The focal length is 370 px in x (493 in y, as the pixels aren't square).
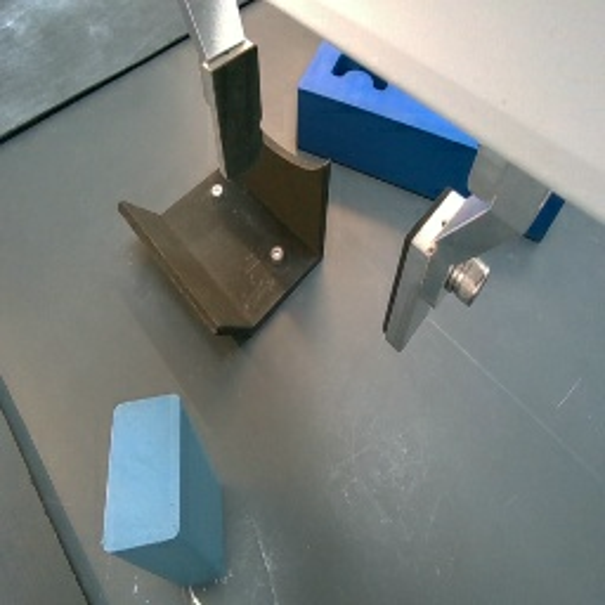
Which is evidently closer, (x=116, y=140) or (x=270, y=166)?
(x=270, y=166)

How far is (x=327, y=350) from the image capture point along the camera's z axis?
269 millimetres

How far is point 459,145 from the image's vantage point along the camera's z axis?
0.294 m

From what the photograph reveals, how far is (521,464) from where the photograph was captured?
0.769 ft

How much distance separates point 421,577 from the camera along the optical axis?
8.17 inches

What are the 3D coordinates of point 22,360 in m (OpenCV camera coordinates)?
(-0.197, 0.031, 0.264)

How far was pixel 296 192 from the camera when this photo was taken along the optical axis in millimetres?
278

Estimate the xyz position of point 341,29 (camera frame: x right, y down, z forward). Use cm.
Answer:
(1.0, -4.6, 8.2)

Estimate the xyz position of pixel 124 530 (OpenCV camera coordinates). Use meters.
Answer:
(-0.059, 0.059, 0.125)

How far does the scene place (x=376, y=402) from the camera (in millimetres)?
252

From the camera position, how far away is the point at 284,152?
10.69 inches

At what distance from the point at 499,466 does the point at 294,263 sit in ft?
0.583

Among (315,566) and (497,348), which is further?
(497,348)

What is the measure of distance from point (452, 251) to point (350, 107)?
9.45 inches

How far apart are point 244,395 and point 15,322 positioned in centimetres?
18.3

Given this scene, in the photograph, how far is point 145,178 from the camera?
345 mm

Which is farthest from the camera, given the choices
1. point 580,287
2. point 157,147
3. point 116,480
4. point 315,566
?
point 157,147

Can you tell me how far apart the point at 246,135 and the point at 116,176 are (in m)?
0.228

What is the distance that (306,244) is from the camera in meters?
0.302

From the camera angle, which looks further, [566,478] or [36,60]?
[36,60]

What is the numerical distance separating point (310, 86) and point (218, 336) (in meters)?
0.183

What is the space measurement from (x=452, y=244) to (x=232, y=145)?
0.364 ft

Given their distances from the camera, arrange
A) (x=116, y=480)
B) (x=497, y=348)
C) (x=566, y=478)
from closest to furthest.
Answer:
(x=116, y=480), (x=566, y=478), (x=497, y=348)
